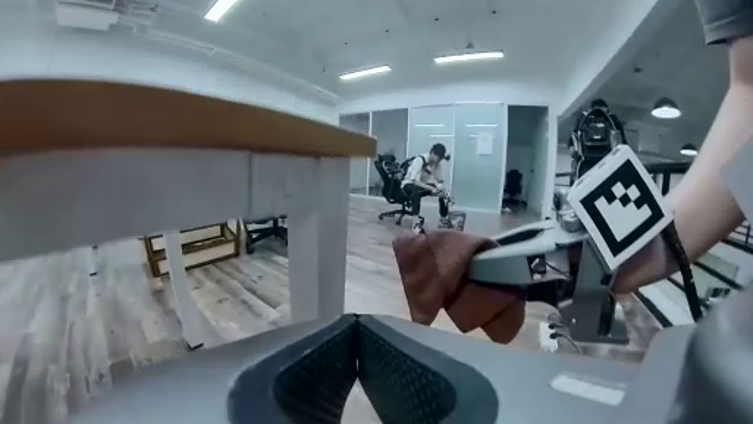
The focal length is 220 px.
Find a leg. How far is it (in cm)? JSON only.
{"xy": [319, 226], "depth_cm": 22.2}
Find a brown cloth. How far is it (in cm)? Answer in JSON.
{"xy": [433, 260], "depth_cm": 22.0}
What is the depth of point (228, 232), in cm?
168.6
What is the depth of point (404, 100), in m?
5.050
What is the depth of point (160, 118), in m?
0.074
